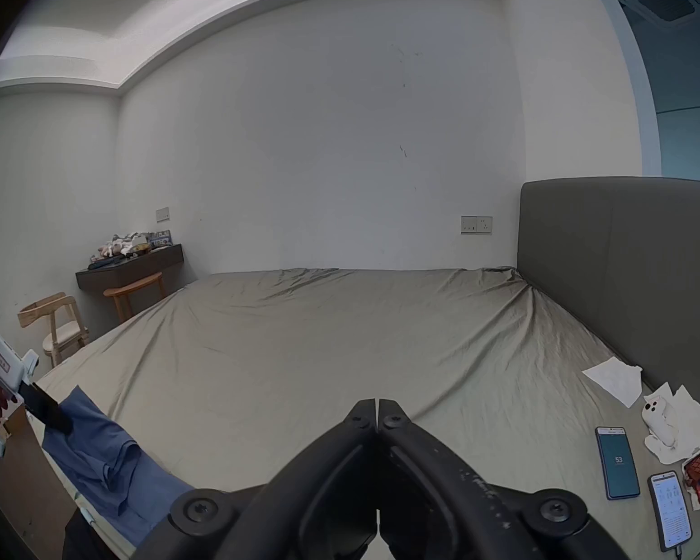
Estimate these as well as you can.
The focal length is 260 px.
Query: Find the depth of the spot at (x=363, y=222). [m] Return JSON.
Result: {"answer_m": 1.379}
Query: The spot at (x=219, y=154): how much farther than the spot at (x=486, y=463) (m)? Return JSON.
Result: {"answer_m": 1.128}
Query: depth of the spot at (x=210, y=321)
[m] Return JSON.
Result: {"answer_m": 0.924}
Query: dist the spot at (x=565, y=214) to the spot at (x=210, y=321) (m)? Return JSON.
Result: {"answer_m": 1.419}
